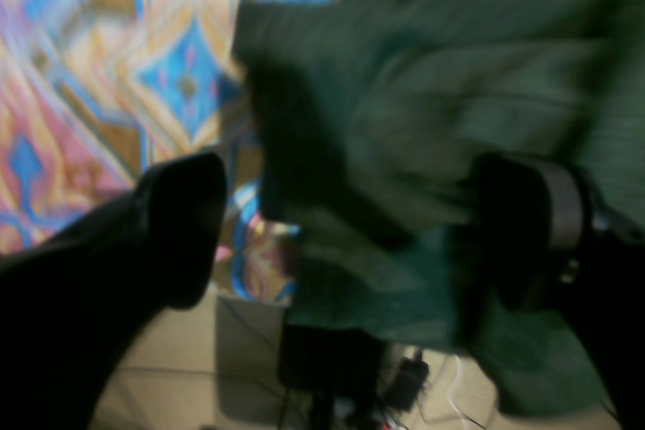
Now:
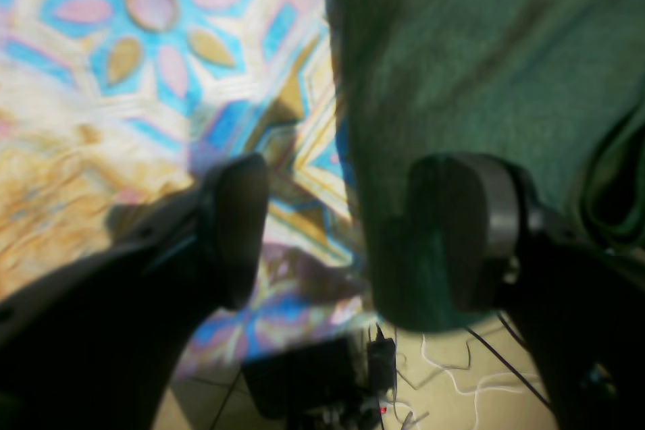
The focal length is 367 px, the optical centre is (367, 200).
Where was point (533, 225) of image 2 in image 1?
on the gripper
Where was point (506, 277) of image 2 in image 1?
on the gripper
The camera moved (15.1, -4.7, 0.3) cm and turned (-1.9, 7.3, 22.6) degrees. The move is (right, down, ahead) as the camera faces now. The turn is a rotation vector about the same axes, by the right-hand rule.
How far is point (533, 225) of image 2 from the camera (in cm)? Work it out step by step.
In image 1: it moves with the camera, so can't triangulate
Depth by eye ≈ 7.7 cm
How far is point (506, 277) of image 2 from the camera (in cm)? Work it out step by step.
In image 1: it moves with the camera, so can't triangulate
Depth by eye ≈ 8.3 cm
